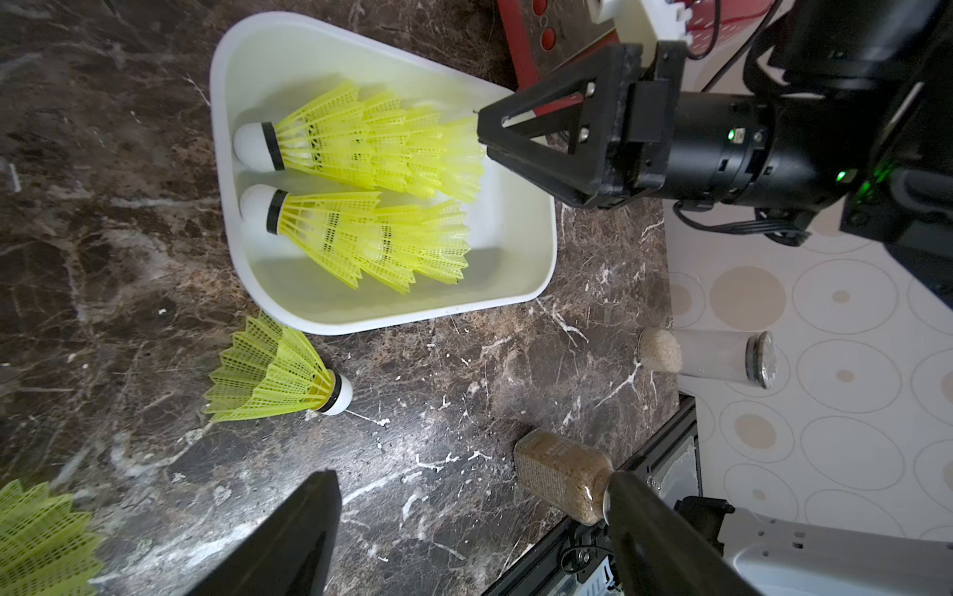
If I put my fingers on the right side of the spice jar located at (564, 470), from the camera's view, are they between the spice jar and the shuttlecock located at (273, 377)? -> No.
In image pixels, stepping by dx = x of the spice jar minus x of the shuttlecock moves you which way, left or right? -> Right.
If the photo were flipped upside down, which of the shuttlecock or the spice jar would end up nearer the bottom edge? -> The shuttlecock.
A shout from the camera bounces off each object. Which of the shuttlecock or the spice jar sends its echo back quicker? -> The shuttlecock.
